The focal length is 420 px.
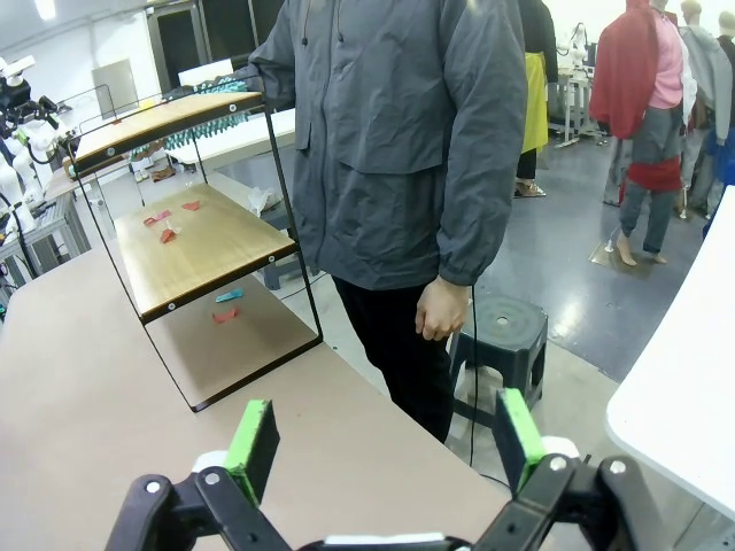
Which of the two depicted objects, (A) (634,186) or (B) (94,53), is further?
(B) (94,53)

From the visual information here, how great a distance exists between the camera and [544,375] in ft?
4.977

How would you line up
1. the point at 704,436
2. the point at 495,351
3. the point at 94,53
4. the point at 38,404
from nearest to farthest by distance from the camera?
the point at 704,436 < the point at 38,404 < the point at 495,351 < the point at 94,53

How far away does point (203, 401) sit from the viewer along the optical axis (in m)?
0.505

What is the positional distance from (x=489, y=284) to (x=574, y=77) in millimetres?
3452

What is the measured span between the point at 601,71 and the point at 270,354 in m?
2.115

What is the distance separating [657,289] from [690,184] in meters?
1.100

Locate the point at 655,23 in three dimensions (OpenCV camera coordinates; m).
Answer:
(1.366, -1.258, 1.315)

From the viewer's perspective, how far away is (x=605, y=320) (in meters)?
1.718

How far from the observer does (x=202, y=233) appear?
0.551 m

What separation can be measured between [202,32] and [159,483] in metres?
6.880

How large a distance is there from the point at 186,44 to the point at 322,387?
6534mm

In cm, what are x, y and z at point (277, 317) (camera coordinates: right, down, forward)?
(-14.3, 4.6, 64.5)

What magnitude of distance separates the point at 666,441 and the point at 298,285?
214.1 cm

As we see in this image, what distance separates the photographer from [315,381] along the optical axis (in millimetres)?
521

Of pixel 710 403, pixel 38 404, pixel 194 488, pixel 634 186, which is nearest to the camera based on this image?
pixel 194 488

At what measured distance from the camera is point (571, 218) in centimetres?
258.6

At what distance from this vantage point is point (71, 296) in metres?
0.797

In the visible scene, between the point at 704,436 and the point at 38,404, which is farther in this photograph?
the point at 38,404

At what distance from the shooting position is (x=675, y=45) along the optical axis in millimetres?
1322

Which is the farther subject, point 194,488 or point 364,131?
point 364,131

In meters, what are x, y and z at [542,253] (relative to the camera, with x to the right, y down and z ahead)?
(1.027, -0.206, 2.274)

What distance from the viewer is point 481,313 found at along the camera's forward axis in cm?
131.9
